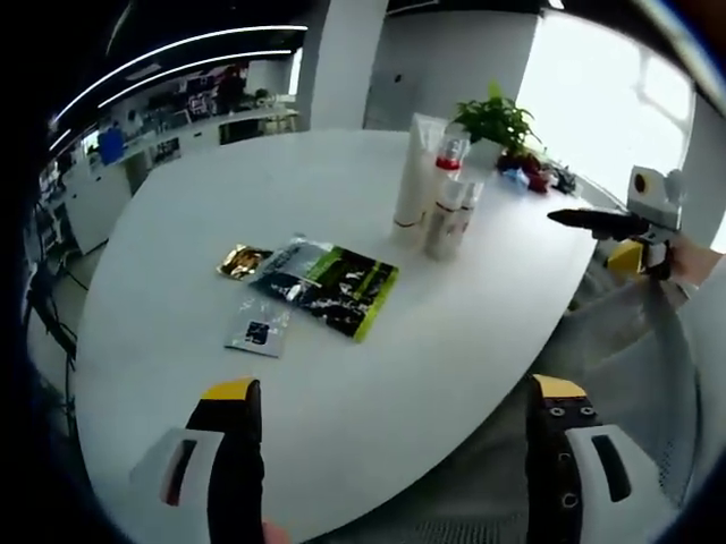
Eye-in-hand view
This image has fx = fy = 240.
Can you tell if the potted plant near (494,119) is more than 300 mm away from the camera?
yes
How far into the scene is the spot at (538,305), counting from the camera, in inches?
12.1 in
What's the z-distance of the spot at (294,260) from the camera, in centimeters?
28.8 cm
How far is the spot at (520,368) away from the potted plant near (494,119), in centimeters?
99.4 cm
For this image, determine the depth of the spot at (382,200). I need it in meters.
0.454 m
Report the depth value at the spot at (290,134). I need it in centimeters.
87.4 cm
